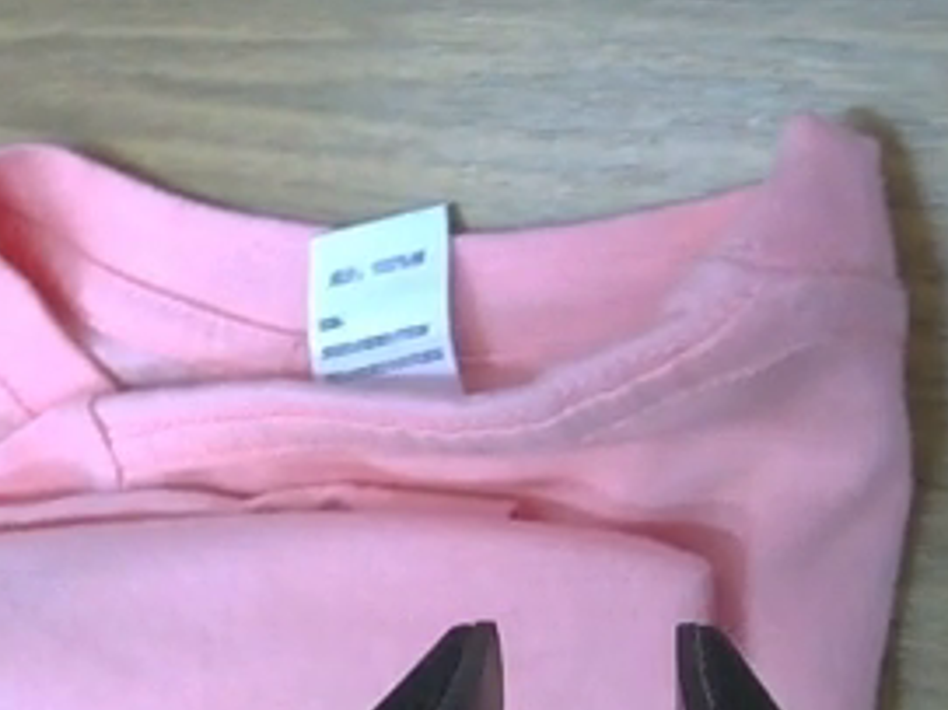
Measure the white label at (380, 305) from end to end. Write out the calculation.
Actual span ~ 2.4 cm
Edges: (375, 222), (385, 375)
Span in the image = sqrt((385 - 375)**2 + (375 - 222)**2) = 153 px
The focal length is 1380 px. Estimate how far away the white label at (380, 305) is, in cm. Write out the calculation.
Depth = focal length * actual span / span in the image = 1380 * 2.4 / 153 = 21.6 cm
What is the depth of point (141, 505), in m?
0.23
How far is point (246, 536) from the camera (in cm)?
22.1
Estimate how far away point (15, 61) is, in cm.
23.3
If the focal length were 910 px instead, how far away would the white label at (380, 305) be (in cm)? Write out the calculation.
Depth = focal length * actual span / span in the image = 910 * 2.4 / 153 = 14.3 cm
